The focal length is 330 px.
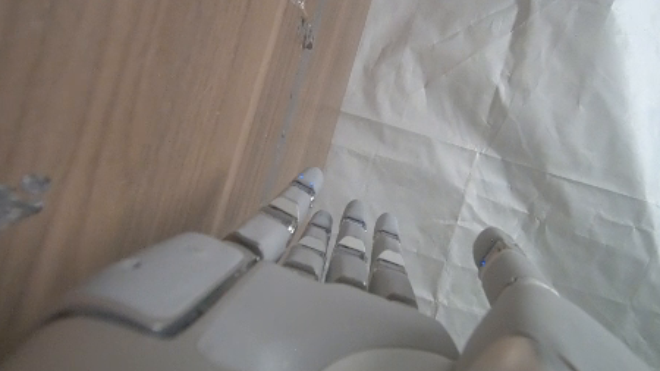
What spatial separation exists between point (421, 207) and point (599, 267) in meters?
0.302

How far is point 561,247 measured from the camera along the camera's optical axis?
1.599 ft

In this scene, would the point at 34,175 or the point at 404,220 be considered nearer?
the point at 34,175

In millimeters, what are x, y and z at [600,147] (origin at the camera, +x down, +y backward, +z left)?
(-55, -457, -421)

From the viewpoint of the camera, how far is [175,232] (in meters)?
0.185

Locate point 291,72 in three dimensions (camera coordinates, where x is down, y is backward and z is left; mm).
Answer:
(-87, -288, 30)

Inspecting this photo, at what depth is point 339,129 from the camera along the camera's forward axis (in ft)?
1.885

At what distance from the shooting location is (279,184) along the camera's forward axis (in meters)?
0.342

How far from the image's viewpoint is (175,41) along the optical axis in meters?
0.149

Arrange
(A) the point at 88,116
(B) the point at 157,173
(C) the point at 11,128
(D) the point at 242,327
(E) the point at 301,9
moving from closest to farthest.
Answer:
(D) the point at 242,327, (C) the point at 11,128, (A) the point at 88,116, (B) the point at 157,173, (E) the point at 301,9

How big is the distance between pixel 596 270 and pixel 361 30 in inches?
21.07

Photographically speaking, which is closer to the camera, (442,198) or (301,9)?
(301,9)

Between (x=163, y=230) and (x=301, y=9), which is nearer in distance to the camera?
(x=163, y=230)

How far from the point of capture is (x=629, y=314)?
459mm

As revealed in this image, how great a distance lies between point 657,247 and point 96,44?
67.7 cm

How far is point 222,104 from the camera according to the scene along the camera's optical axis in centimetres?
19.7

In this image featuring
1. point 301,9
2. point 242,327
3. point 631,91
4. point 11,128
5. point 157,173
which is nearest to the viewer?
point 242,327

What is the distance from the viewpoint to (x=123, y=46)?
126 millimetres

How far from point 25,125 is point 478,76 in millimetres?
550

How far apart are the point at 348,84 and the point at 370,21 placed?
0.111 metres

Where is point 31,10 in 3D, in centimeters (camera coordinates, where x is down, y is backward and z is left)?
(-4.0, -9.7, 7.4)

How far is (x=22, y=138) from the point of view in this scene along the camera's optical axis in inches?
4.04

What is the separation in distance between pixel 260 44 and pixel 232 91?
0.128 feet
